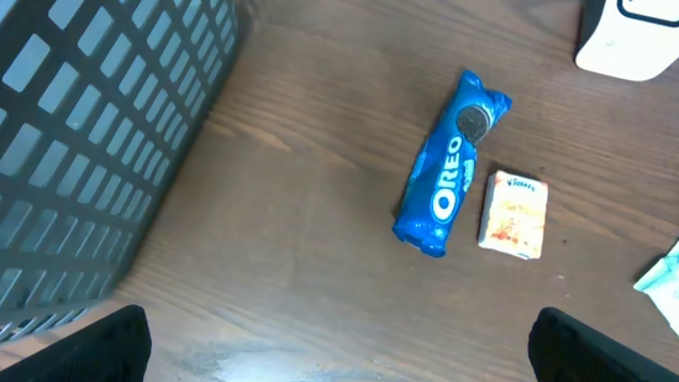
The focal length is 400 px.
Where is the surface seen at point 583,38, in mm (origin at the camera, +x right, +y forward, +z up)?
(267, 435, 166)

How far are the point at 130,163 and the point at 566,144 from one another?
422 millimetres

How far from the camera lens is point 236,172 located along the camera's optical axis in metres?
0.417

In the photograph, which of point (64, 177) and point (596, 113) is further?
point (596, 113)

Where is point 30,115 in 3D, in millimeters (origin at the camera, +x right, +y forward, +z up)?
(-150, 191, 36)

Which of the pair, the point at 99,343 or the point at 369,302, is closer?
the point at 99,343

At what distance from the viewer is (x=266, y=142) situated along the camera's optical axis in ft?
1.399

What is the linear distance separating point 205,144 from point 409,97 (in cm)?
22.6

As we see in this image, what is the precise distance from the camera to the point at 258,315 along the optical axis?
38.0 centimetres

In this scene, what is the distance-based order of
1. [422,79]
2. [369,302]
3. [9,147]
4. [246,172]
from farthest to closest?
[422,79] → [246,172] → [369,302] → [9,147]

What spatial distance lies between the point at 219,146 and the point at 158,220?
0.319 ft

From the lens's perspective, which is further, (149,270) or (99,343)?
(149,270)

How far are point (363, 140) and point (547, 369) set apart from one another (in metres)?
0.352

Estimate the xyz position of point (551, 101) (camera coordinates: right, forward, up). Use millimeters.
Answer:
(233, 440, 98)

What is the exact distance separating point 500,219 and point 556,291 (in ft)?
0.304

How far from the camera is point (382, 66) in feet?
1.480

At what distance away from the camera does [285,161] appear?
421 mm

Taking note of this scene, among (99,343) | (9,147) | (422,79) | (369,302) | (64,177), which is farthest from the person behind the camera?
(422,79)

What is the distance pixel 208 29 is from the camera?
340 millimetres

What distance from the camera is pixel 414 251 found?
397 mm

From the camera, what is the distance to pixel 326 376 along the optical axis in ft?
1.202

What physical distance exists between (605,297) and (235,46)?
44.9 centimetres

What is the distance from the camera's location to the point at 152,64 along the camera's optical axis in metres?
0.279
